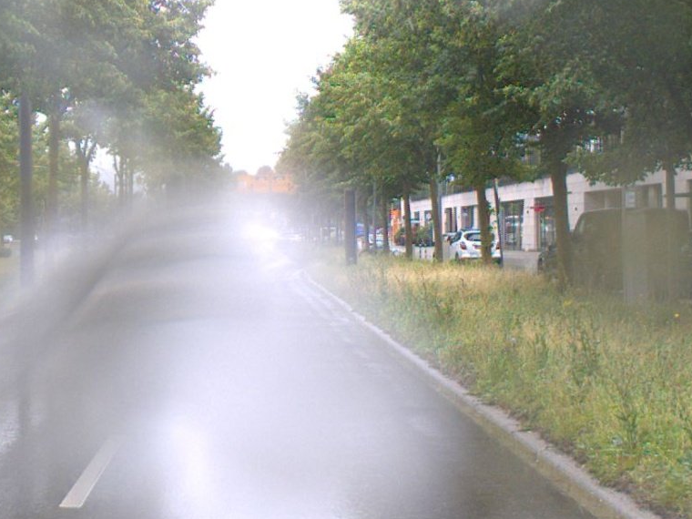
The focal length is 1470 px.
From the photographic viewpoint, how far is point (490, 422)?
1335cm

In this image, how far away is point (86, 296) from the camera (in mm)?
35244

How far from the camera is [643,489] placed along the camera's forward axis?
8444 mm

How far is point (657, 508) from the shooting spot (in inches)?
317

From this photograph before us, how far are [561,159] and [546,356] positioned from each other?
49.9 ft

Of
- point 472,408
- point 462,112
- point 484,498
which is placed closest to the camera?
point 484,498

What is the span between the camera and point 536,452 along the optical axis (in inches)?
451

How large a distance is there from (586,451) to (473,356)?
6.42 metres

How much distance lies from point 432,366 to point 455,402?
0.90m

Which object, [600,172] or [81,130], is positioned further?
[81,130]

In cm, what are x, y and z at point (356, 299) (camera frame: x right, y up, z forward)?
(21, -78, 3079)

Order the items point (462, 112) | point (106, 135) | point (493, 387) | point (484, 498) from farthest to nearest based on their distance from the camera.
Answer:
point (106, 135), point (462, 112), point (493, 387), point (484, 498)

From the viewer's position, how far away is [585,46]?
59.2 ft

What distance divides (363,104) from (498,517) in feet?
133

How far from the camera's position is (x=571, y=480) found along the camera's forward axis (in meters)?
10.5

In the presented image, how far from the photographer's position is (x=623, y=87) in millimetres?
21322

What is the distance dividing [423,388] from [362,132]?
2913cm

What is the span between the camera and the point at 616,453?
9170mm

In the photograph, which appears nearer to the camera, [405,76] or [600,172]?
[600,172]

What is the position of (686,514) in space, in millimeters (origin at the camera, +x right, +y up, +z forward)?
(1759, -1255, 7723)

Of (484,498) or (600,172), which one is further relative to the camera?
(600,172)

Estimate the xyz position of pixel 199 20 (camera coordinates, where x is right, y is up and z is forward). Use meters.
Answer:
(-4.03, 6.27, 40.27)

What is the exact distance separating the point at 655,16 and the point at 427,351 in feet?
16.6
